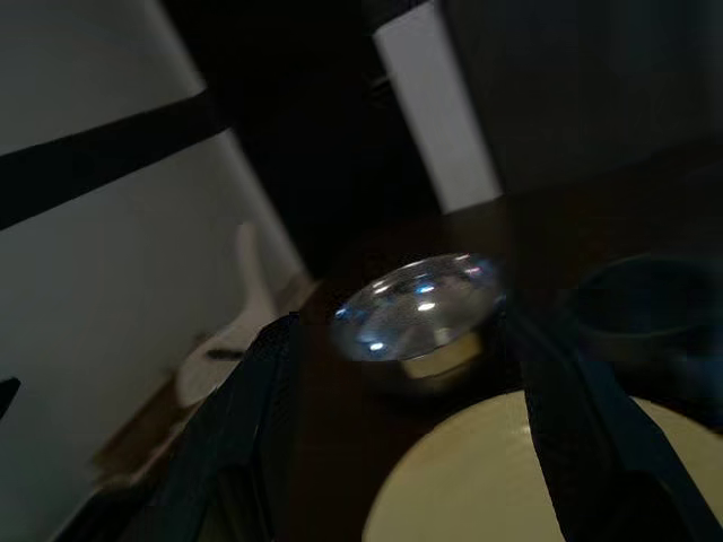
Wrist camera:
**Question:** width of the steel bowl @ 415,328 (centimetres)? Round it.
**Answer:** 13 centimeters

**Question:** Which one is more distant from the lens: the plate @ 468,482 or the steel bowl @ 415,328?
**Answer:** the steel bowl

